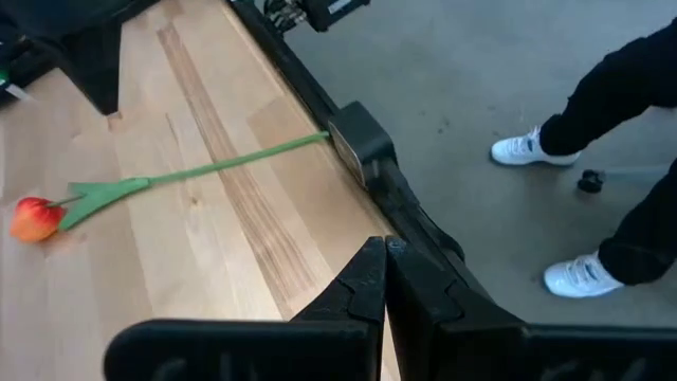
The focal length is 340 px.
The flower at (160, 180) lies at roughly 33.1 centimetres from the camera.
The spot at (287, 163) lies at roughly 30.1 centimetres from the camera.
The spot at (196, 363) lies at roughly 3.7 centimetres from the camera.
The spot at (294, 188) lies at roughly 28.8 centimetres from the camera.
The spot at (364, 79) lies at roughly 144.9 centimetres from the camera.
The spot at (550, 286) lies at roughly 93.4 centimetres from the camera.
